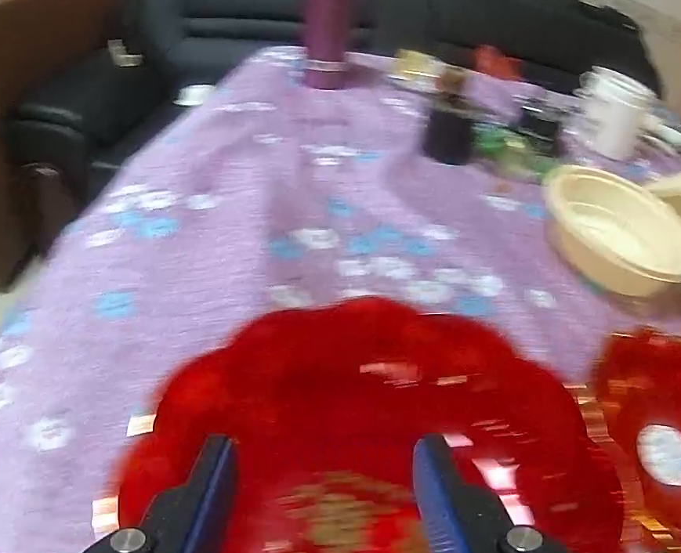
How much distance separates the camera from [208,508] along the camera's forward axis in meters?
0.083

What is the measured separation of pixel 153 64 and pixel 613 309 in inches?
60.59

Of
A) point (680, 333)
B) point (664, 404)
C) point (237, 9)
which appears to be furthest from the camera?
point (237, 9)

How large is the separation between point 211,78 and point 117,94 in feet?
1.066

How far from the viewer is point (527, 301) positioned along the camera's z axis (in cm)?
32.5

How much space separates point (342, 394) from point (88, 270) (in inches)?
7.35

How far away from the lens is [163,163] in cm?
38.6

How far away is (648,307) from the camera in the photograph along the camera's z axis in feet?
1.116

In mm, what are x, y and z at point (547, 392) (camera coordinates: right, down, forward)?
(97, 52, 206)

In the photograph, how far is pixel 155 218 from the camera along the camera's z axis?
32.8 centimetres

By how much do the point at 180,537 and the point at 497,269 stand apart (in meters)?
0.315

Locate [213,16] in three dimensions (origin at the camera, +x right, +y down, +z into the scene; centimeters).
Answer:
(-41.0, -87.5, 139.7)

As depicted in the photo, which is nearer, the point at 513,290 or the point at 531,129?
the point at 513,290

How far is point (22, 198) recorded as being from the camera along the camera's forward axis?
3.991 feet

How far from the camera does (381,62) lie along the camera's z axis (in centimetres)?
69.2

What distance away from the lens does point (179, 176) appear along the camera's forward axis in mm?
370

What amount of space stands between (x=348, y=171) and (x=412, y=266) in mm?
129

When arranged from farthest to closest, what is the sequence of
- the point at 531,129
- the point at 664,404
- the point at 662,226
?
1. the point at 531,129
2. the point at 662,226
3. the point at 664,404

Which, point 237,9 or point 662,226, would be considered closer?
point 662,226

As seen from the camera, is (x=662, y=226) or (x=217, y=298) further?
(x=662, y=226)

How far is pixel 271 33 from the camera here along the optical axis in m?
1.409

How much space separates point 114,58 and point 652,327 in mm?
1632

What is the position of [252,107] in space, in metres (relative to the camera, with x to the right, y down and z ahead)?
(-0.095, -0.188, 0.504)
